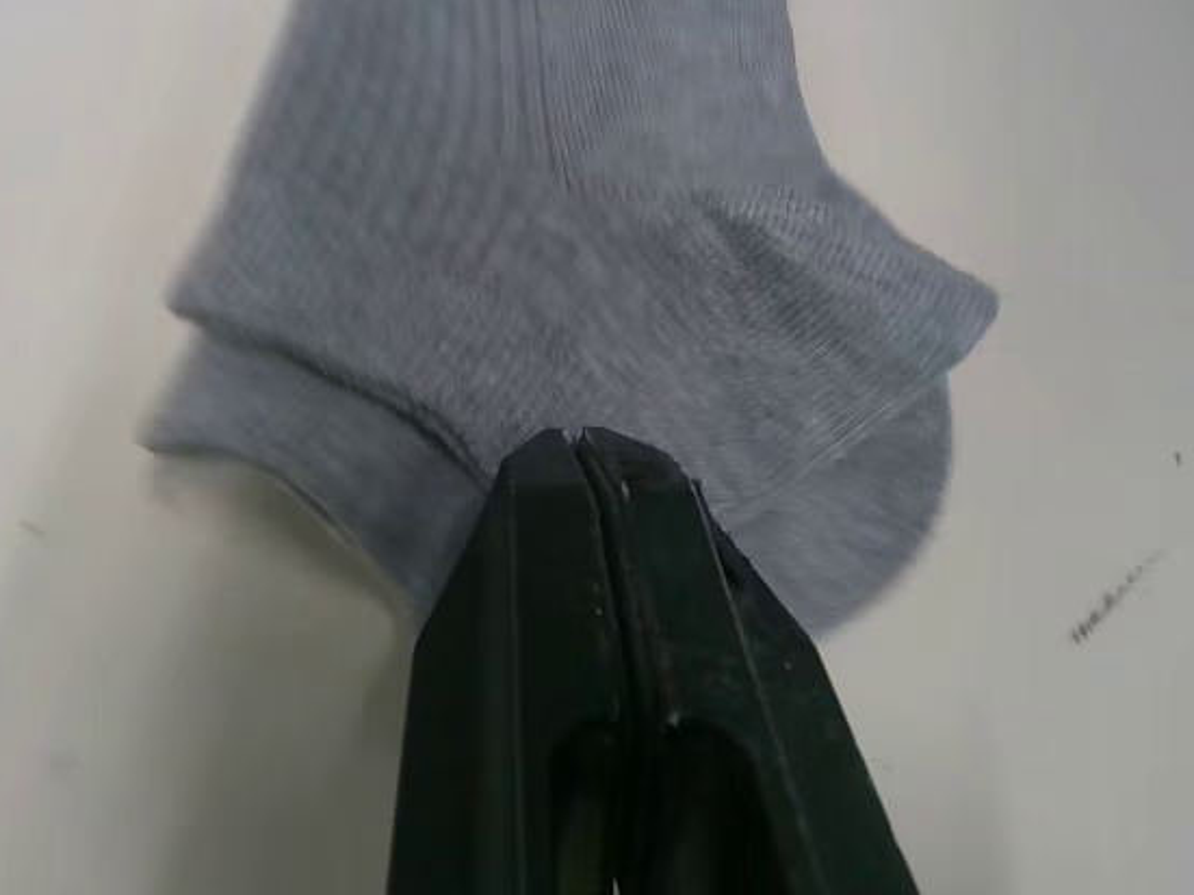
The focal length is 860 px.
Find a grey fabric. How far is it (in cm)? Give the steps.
Location: (536, 196)
Opposite edges: (211, 230), (985, 327)
Apparent size = √((985 − 211)² + (327 − 230)²) = 780 px
True size ≈ 10.0 cm
Depth = focal length × true size / apparent size = 860 × 10.0 / 780 = 11.0 cm
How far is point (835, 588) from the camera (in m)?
0.10
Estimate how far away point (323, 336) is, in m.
0.10
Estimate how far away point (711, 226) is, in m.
0.11
